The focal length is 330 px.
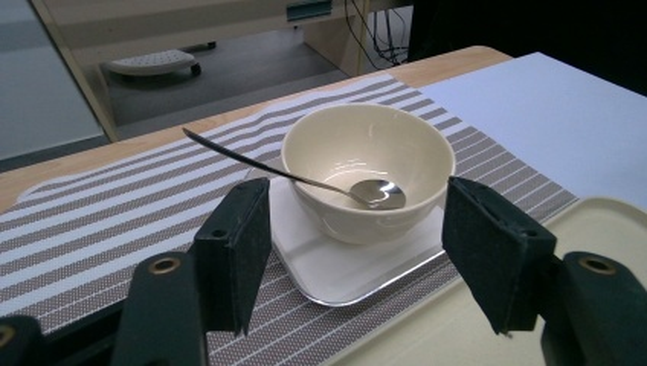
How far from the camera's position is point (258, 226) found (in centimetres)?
8.6

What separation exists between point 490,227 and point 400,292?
16.3 cm

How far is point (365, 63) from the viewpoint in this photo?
5.764 feet

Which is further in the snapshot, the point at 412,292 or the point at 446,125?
the point at 446,125

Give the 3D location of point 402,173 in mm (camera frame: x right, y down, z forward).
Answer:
(66, -9, 281)

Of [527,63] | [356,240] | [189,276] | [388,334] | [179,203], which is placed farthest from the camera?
[527,63]

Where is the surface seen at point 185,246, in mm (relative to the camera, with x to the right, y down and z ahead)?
(-106, 48, 252)

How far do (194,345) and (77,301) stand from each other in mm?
231

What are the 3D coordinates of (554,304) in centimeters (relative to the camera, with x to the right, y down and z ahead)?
(4.6, 2.4, 6.5)

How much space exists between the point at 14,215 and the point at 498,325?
0.353 m

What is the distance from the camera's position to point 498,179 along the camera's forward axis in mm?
313

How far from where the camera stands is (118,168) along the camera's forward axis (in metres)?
0.320

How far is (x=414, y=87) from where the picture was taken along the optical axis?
18.17 inches

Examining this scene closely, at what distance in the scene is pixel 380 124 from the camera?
277 mm

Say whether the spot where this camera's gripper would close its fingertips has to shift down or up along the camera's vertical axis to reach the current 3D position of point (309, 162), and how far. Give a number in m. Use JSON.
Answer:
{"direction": "up", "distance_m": 0.024}

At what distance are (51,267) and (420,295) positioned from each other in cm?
26.4

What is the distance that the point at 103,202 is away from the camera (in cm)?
28.2

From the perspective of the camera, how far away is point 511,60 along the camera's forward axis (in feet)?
1.658

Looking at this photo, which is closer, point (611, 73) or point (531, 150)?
point (531, 150)

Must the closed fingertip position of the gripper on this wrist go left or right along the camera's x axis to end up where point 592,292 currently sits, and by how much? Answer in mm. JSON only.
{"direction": "right", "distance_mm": 37}

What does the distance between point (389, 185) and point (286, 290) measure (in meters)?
0.124

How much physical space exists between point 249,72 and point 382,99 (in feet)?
4.904

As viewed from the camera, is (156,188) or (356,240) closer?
(356,240)

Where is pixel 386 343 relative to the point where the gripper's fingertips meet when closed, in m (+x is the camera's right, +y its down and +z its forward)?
(0.028, 0.090, 0.086)

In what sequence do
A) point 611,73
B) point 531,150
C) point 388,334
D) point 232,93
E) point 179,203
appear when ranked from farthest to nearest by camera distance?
point 232,93
point 611,73
point 531,150
point 179,203
point 388,334

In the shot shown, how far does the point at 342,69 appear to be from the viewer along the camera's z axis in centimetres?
182.9

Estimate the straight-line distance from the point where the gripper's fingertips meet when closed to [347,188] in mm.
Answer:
179
